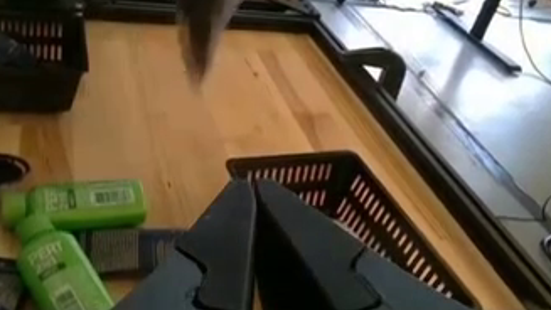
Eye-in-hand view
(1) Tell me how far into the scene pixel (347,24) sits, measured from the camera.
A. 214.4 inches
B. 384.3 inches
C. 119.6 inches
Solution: C. 119.6 inches
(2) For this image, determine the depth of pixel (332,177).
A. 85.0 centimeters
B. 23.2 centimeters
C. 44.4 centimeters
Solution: C. 44.4 centimeters
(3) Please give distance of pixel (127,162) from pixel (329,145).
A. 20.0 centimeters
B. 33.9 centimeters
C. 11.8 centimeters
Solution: A. 20.0 centimeters
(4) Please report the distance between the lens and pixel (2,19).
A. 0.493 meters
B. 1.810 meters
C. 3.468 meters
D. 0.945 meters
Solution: A. 0.493 meters
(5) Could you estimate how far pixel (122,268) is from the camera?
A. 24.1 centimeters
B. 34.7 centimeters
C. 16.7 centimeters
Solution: B. 34.7 centimeters
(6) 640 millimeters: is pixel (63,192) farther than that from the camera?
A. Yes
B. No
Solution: B. No
